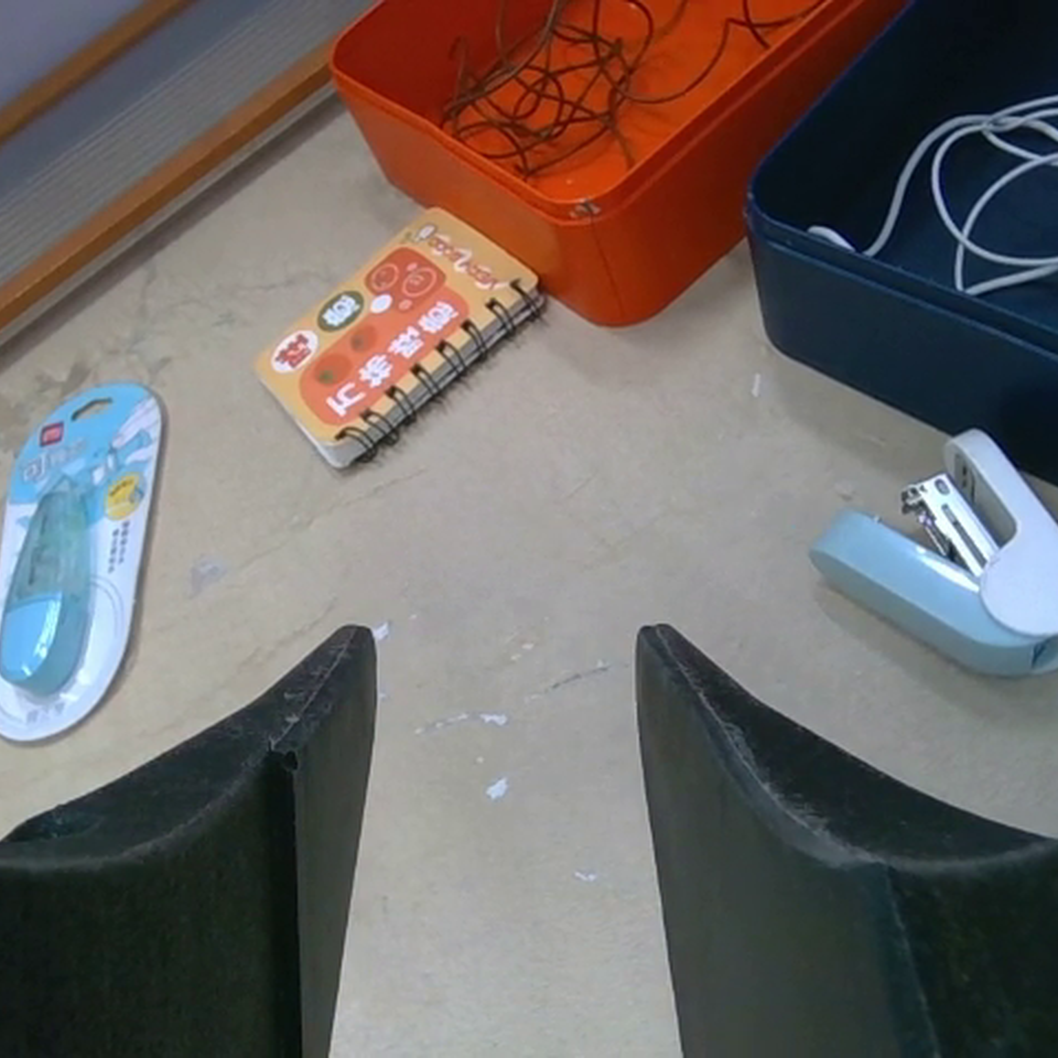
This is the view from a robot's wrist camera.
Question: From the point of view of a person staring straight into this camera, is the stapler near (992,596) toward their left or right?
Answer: left

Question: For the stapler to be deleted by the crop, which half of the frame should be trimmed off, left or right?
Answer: right

